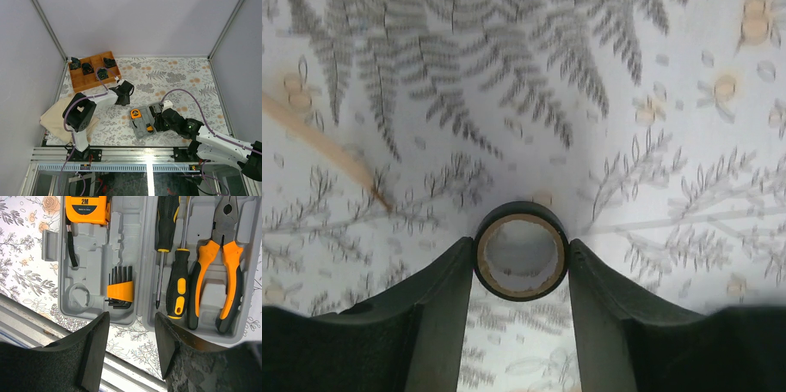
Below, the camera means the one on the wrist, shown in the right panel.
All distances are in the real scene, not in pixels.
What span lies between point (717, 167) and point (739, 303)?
0.243ft

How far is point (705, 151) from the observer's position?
14.3cm

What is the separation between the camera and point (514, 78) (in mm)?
133

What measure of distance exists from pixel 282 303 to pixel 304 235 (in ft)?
0.127

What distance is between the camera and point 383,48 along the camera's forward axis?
12.9cm

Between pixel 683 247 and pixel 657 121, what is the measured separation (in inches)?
2.41

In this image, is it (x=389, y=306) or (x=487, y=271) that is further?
(x=487, y=271)

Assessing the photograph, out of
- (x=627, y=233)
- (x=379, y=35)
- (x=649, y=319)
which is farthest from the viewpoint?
(x=627, y=233)

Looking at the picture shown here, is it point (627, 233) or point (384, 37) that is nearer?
point (384, 37)

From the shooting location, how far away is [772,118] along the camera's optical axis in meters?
0.140

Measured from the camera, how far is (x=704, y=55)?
0.433 feet

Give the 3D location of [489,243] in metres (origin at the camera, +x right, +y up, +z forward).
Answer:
(-0.016, -0.022, 0.153)

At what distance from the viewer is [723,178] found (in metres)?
0.147

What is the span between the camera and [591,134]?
14.0 centimetres

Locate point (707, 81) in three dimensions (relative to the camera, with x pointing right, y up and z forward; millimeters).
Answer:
(74, 47, 135)

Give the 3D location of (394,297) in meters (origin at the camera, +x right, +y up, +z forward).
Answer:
(-0.032, -0.025, 0.082)

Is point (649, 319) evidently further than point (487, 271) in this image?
No

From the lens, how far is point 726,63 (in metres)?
0.133

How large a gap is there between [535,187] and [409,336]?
0.296 ft

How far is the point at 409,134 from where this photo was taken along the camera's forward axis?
0.138 metres

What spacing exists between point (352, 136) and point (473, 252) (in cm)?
6.9

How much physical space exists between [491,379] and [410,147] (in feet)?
0.417

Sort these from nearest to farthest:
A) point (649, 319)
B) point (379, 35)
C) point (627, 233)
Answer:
point (649, 319) → point (379, 35) → point (627, 233)
